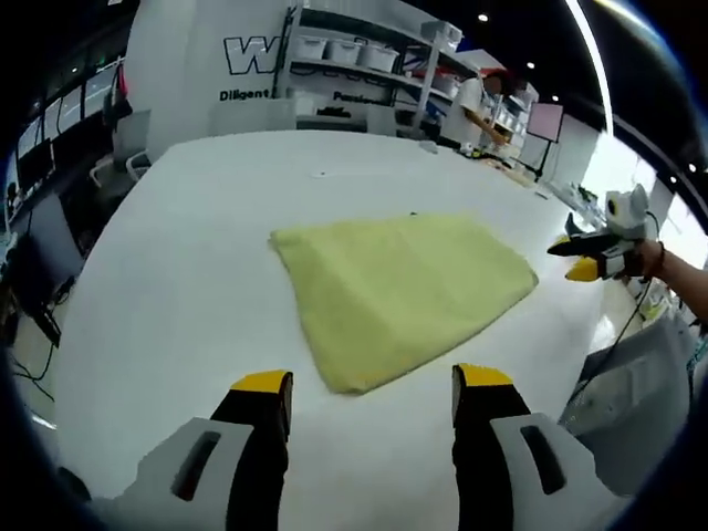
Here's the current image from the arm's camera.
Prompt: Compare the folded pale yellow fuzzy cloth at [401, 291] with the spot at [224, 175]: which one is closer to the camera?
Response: The folded pale yellow fuzzy cloth at [401, 291]

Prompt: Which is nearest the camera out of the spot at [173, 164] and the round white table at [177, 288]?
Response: The round white table at [177, 288]

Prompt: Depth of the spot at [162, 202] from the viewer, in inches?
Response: Roughly 12.5 in

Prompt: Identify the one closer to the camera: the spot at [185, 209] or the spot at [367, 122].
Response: The spot at [185, 209]

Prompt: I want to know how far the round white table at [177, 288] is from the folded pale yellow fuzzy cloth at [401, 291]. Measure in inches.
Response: Roughly 9.9 in

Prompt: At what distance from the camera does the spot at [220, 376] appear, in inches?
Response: Roughly 5.9 in

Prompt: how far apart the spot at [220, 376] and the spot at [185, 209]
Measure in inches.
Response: Roughly 12.1 in

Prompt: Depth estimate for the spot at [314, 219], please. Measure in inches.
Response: Roughly 13.4 in

